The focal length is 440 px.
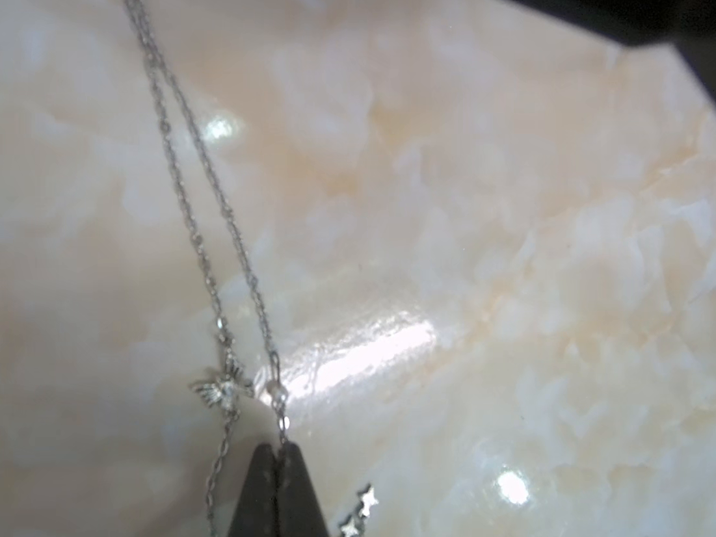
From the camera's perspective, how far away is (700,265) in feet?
0.562

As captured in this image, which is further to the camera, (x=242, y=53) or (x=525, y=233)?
(x=525, y=233)

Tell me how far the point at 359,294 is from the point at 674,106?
125mm

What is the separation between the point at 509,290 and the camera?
132 millimetres

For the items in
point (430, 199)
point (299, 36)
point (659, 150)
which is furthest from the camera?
point (659, 150)

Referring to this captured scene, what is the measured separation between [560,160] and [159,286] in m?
0.116

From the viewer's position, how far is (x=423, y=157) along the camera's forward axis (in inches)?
4.50

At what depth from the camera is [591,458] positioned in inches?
6.04

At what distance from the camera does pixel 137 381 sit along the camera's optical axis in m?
0.086

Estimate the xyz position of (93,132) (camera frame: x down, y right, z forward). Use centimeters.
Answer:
(-2.5, -5.2, 7.7)

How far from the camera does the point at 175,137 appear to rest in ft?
0.277

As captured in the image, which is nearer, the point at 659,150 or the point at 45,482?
the point at 45,482

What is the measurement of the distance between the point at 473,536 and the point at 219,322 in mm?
91

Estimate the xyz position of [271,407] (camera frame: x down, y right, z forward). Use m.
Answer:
(0.029, -0.020, 0.101)

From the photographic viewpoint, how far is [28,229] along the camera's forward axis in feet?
0.240

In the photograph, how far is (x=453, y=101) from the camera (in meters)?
0.117

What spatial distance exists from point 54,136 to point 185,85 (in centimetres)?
2.7
